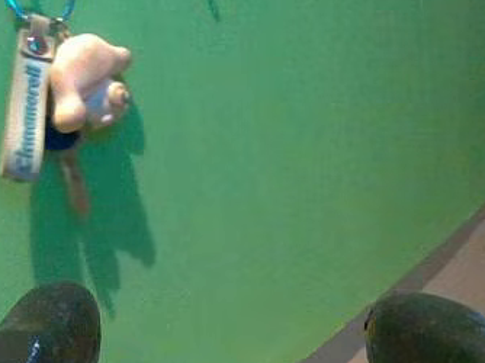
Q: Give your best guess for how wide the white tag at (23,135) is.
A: about 1.4 centimetres
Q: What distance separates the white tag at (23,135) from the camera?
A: about 23.5 centimetres
